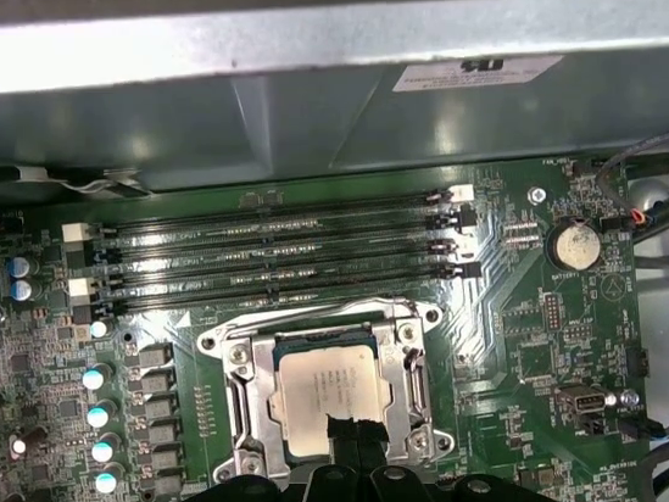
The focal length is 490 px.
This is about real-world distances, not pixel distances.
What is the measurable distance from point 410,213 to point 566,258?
7.1cm

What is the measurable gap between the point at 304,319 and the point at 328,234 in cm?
3.7

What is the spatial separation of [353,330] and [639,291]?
14.6 centimetres

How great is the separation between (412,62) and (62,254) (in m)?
0.184

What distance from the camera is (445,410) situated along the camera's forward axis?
0.692 ft

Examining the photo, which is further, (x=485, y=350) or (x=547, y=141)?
(x=485, y=350)

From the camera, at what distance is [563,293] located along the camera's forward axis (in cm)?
21.7

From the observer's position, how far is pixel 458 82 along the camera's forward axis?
9.9cm

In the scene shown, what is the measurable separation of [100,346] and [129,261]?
0.038 m

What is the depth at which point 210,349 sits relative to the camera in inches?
7.84

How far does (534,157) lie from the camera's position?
213 millimetres

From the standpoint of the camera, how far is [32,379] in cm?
19.2

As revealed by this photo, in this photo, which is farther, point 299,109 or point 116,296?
point 116,296

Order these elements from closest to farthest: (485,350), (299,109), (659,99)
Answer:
(299,109)
(659,99)
(485,350)

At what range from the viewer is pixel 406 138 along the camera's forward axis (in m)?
0.150

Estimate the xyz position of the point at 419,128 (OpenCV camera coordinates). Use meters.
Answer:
(0.024, -0.035, 0.139)

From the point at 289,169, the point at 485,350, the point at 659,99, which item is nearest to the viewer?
the point at 659,99

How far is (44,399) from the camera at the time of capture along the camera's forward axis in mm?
193

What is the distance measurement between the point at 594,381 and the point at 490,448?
0.057 meters

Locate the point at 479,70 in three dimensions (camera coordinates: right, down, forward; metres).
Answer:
(0.028, -0.035, 0.094)

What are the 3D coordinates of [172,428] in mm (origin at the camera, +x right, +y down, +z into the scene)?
(-65, 71, 192)

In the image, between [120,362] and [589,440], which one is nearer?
[120,362]

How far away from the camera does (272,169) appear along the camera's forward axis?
0.180 m
